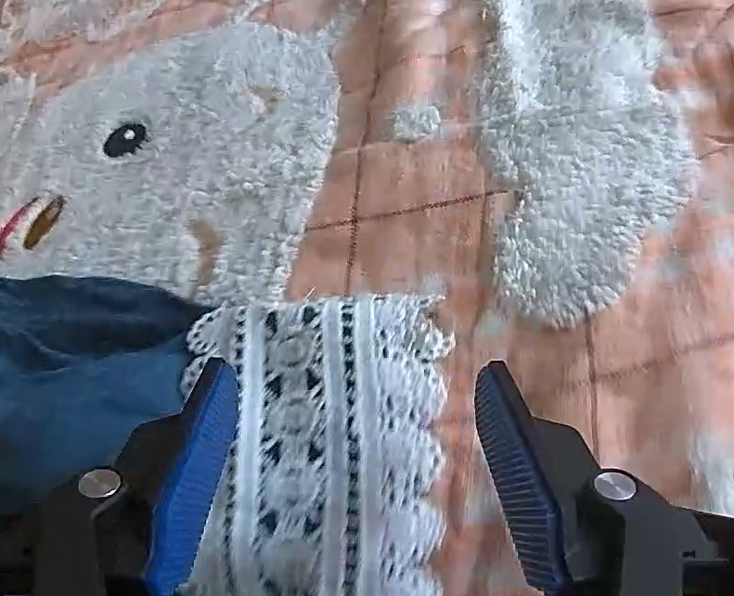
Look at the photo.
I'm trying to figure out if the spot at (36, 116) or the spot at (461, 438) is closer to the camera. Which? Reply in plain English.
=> The nearer one is the spot at (461, 438).
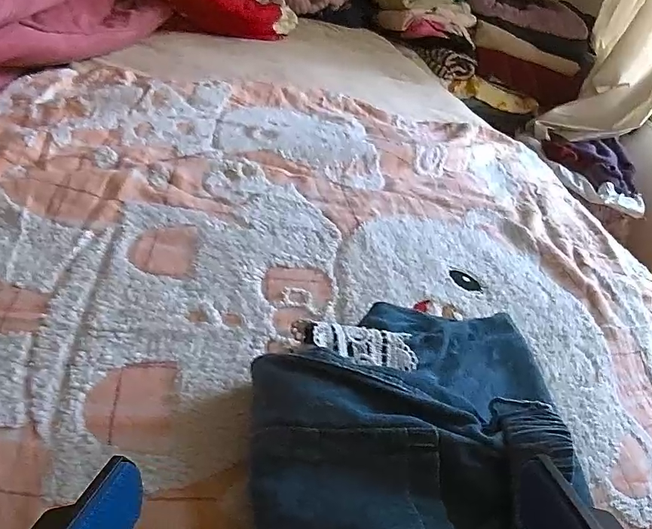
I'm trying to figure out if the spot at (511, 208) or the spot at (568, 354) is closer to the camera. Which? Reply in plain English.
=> The nearer one is the spot at (568, 354).
